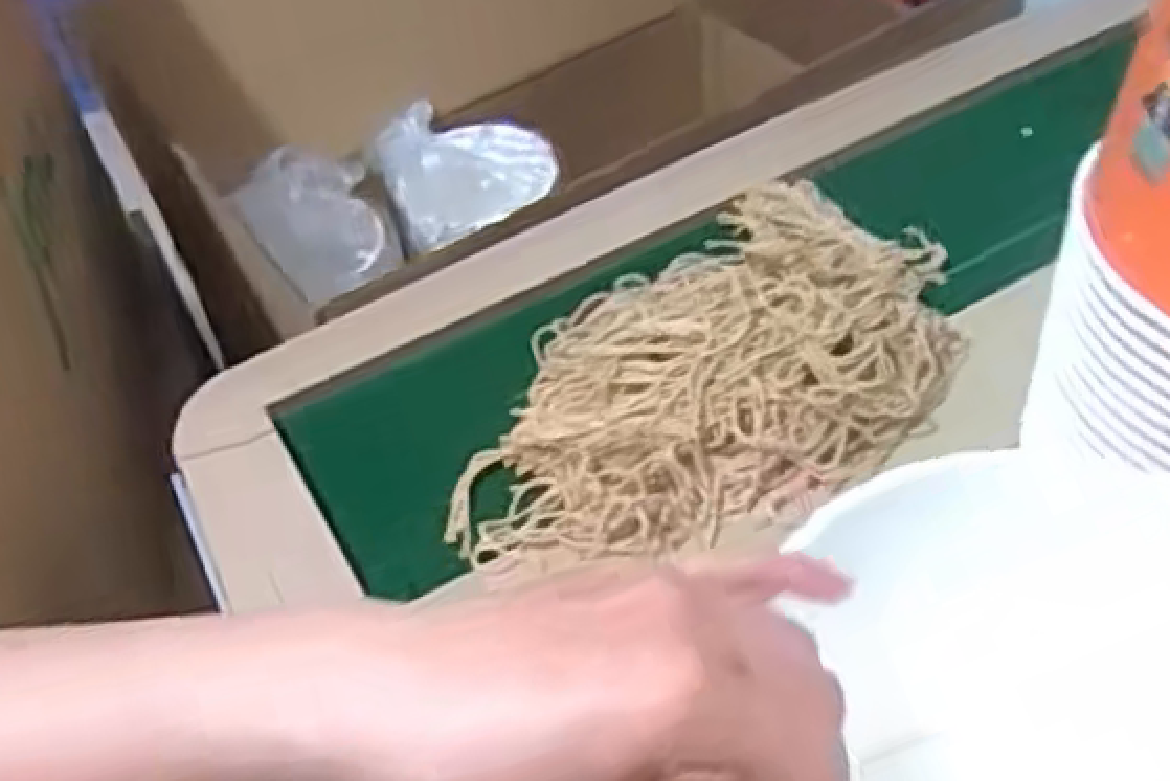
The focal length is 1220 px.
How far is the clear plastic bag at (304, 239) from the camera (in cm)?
114.2
